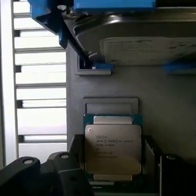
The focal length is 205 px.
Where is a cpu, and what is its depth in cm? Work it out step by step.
Pixel: (113, 145)
Opposite edges: (113, 115), (113, 180)
Span in pixels = 180 - 115 = 65 px
True span: about 4.6 cm
Distance from the camera = focal length * true span / span in pixels = 205 * 4.6 / 65 = 14.5 cm
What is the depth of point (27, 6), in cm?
23.0
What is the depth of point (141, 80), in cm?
21.7
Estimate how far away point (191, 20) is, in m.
0.07
